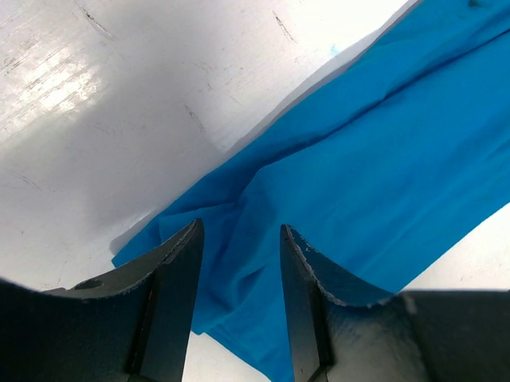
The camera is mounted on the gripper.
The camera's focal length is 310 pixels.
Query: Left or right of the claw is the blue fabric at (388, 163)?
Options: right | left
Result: right
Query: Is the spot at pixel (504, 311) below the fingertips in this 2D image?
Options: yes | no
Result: yes
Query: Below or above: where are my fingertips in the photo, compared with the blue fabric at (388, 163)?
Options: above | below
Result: below
